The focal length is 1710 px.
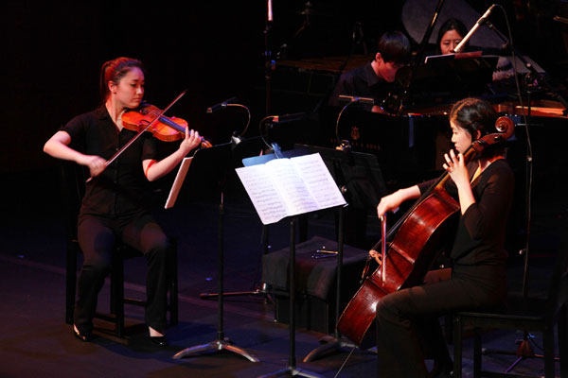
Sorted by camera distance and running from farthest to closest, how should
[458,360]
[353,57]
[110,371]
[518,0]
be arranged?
[353,57] → [518,0] → [110,371] → [458,360]

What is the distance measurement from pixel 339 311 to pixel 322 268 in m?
0.28

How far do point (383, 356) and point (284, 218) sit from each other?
0.74 meters

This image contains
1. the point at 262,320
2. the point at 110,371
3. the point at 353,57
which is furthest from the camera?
the point at 353,57

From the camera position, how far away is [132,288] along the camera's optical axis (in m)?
10.8

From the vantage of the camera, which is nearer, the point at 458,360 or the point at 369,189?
the point at 458,360

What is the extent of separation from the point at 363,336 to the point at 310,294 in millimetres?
1546

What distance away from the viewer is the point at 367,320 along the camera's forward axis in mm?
7562

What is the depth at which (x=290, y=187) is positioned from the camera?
768cm

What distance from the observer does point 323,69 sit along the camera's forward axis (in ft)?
51.6

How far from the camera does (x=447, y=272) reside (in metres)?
7.83

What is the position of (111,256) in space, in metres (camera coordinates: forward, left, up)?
(9.06, 0.91, -0.36)

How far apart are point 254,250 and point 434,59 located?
2.19m

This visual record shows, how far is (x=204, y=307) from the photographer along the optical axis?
400 inches

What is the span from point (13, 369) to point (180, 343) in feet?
3.51

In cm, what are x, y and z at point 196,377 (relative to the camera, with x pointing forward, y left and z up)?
(811, 41, -89)

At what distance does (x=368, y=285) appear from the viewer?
755cm

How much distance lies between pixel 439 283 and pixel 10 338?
283 centimetres

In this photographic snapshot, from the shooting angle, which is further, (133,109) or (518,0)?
(518,0)

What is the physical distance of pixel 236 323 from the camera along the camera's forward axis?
9641 mm

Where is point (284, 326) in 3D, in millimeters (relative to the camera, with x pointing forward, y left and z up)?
(9586, -3, -771)

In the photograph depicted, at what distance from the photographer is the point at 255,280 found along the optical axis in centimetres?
1105

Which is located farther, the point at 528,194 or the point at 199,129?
the point at 199,129
